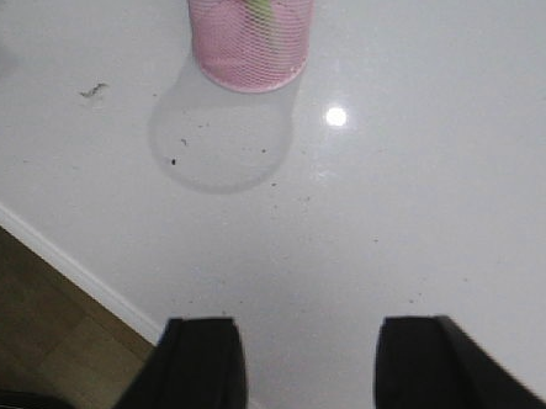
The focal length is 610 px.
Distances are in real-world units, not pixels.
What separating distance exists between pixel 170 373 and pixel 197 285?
26.2 cm

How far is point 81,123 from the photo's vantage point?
1.299ft

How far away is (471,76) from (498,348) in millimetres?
189

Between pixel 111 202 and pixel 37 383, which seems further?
pixel 37 383

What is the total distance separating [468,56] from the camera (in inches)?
16.96

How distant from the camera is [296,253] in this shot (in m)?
0.37

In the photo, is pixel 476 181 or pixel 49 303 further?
pixel 49 303

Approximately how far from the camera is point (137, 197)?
14.83 inches

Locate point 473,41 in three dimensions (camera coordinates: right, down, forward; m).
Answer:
(0.146, -0.119, 0.437)

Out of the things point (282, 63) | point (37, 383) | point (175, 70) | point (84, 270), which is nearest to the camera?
point (84, 270)

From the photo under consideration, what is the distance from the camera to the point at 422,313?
35.4 cm

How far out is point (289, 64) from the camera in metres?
0.40

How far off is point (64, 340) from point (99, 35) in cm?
72.0

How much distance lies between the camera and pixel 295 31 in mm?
369

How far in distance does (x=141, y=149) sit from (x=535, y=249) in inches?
10.05

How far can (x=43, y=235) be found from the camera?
1.198 feet

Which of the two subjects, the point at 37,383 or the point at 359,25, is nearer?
the point at 359,25

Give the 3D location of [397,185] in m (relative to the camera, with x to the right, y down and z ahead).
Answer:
(0.080, -0.012, 0.387)

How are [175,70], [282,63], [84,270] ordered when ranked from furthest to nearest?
[175,70] → [282,63] → [84,270]

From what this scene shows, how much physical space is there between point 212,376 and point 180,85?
338mm

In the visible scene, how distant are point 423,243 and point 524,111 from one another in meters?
0.13

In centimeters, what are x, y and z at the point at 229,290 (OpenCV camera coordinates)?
(-2.5, 5.0, 35.6)

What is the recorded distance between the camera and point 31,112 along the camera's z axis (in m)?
0.40
